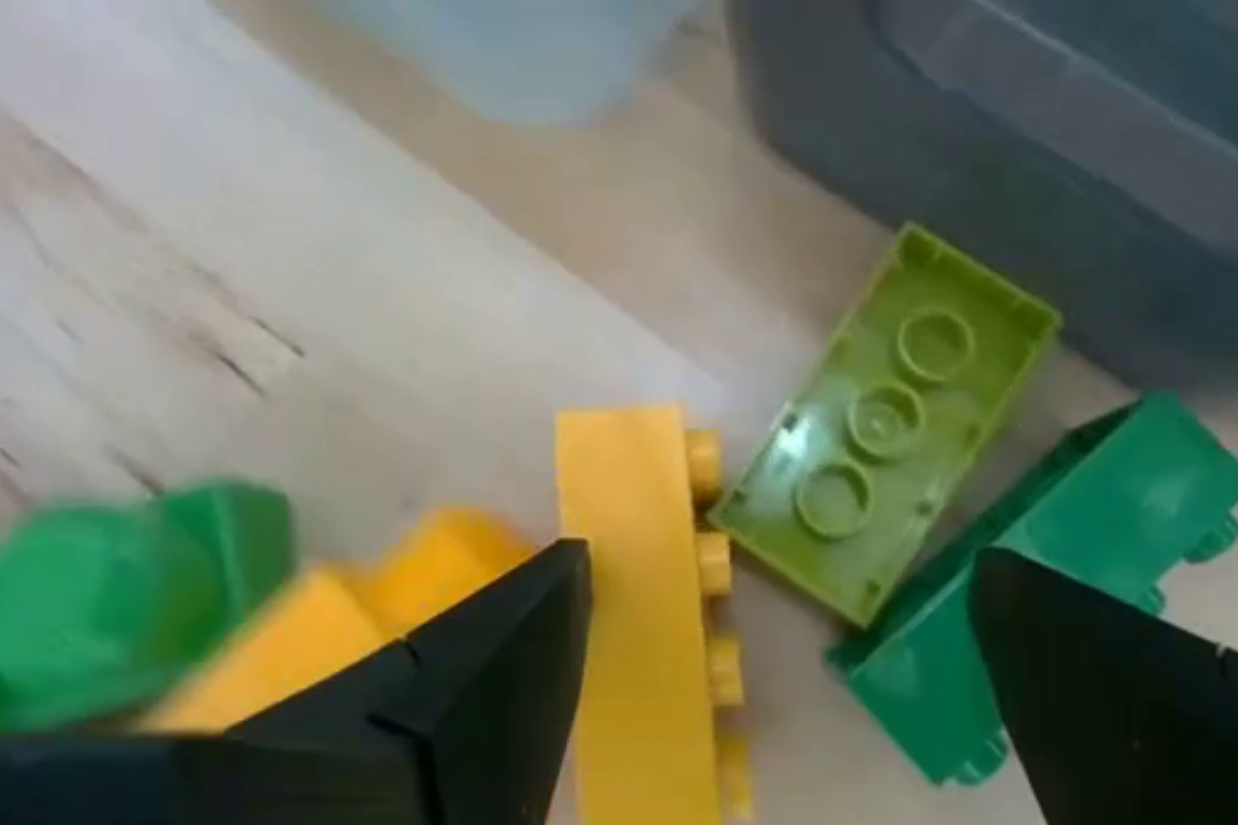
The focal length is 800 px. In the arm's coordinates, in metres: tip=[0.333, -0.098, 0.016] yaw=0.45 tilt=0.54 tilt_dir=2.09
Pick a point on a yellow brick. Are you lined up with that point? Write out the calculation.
Yellow brick: pixel (640, 638)
Where the gripper would land: (782, 578)
Offset right in the picture ≈ -0.020 m
Offset up in the picture ≈ -0.008 m
Picture right, in the arm's axes = (cos(yaw), sin(yaw)) = (cos(0.45), sin(0.45)) = (0.900, 0.435)
Picture up, in the arm's axes = (-sin(yaw), cos(yaw)) = (-0.435, 0.900)
Move = offset right · picture right + offset up · picture up = -0.020 · (0.900, 0.435) + (-0.008) · (-0.435, 0.900) = (-0.015, -0.016) m
New position = tip + move = (0.333, -0.098) + (-0.015, -0.016) = (0.318, -0.114) m
Distance to move = √((-0.015)² + (-0.016)²) = 0.022 m
Lined up (within 0.02 m)? 0.022 ≥ 0.02, so no
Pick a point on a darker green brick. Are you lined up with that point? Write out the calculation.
Darker green brick: pixel (1081, 526)
Where the gripper would land: (782, 578)
Offset right in the picture ≈ 0.041 m
Offset up in the picture ≈ 0.007 m
Picture right, in the arm's axes = (cos(yaw), sin(yaw)) = (cos(0.45), sin(0.45)) = (0.900, 0.435)
Picture up, in the arm's axes = (-sin(yaw), cos(yaw)) = (-0.435, 0.900)
Move = offset right · picture right + offset up · picture up = 0.041 · (0.900, 0.435) + 0.007 · (-0.435, 0.900) = (0.034, 0.024) m
New position = tip + move = (0.333, -0.098) + (0.034, 0.024) = (0.367, -0.074) m
Distance to move = √(0.034² + 0.024²) = 0.042 m
Lined up (within 0.02 m)? 0.042 ≥ 0.02, so no
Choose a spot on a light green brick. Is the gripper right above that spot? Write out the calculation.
Light green brick: pixel (898, 419)
Where the gripper would land: (782, 578)
Offset right in the picture ≈ 0.020 m
Offset up in the picture ≈ 0.026 m
Picture right, in the arm's axes = (cos(yaw), sin(yaw)) = (cos(0.45), sin(0.45)) = (0.900, 0.435)
Picture up, in the arm's axes = (-sin(yaw), cos(yaw)) = (-0.435, 0.900)
Move = offset right · picture right + offset up · picture up = 0.020 · (0.900, 0.435) + 0.026 · (-0.435, 0.900) = (0.007, 0.032) m
New position = tip + move = (0.333, -0.098) + (0.007, 0.032) = (0.340, -0.066) m
Distance to move = √(0.007² + 0.032²) = 0.033 m
Lined up (within 0.02 m)? 0.033 ≥ 0.02, so no
